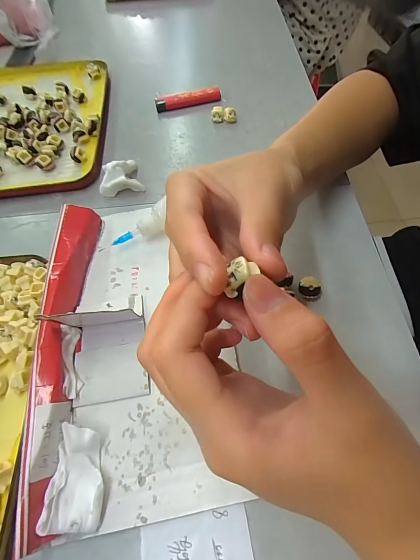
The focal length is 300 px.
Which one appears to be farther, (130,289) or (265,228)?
(130,289)

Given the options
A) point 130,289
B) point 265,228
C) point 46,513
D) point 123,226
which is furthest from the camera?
point 123,226

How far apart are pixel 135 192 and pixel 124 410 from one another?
204 mm

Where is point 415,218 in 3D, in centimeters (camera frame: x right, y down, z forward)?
(77.8, -23.4, 114.0)

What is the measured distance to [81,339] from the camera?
0.23m

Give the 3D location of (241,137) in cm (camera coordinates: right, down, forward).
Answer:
(3.5, -15.9, 33.5)

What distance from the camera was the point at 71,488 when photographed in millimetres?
176

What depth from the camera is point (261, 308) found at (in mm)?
98

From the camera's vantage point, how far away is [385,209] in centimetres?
114.0

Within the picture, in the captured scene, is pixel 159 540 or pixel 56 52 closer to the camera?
pixel 159 540

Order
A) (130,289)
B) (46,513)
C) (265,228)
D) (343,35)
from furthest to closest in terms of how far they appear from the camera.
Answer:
1. (343,35)
2. (130,289)
3. (46,513)
4. (265,228)

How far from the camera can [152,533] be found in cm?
16.9

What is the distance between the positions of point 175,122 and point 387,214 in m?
1.07

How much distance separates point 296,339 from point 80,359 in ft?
0.58

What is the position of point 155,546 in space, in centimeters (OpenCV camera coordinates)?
(-3.0, 14.7, 16.5)

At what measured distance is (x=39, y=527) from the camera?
0.16m

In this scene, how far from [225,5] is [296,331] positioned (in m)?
0.71

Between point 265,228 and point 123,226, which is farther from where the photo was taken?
point 123,226

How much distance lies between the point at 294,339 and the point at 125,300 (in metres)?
0.18

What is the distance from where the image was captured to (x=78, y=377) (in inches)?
8.14

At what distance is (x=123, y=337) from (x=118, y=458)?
78 millimetres

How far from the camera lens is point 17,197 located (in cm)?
30.8

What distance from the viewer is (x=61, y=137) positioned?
345 millimetres
